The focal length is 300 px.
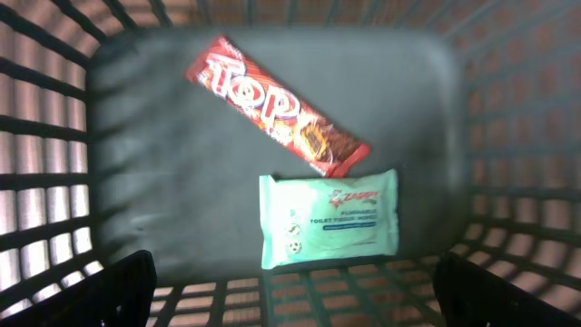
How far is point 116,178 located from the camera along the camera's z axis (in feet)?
0.858

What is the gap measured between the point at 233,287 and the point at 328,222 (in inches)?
3.87

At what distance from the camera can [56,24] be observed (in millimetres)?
208

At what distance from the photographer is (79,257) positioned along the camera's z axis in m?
0.229

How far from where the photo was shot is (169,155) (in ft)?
0.884

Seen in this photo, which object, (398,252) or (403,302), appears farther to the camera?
(398,252)

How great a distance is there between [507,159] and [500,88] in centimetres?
6.2

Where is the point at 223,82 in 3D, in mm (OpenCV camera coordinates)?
(-61, -73, 261)

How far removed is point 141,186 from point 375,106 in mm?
234

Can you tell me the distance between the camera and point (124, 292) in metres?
0.083

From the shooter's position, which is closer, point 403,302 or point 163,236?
point 403,302

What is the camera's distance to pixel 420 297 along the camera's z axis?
22.9 centimetres

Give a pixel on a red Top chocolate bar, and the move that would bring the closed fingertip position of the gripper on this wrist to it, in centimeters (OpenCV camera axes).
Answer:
[277, 106], offset (-1.3, -8.5, 17.0)

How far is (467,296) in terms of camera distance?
7.9cm

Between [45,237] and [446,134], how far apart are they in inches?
13.88

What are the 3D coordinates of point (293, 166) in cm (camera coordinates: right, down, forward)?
(0.1, 0.3, 28.3)

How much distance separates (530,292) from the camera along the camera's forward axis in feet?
0.695
